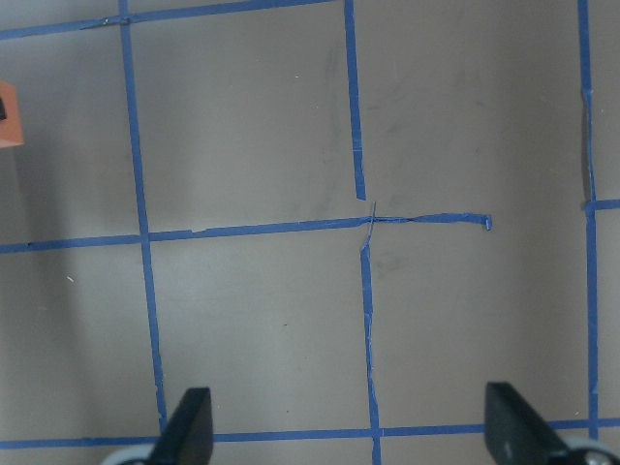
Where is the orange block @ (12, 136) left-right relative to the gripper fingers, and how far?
26.8 cm to the left.
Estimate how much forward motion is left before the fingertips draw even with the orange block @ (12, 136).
22.9 cm.
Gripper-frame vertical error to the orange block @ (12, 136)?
11.7 cm up.
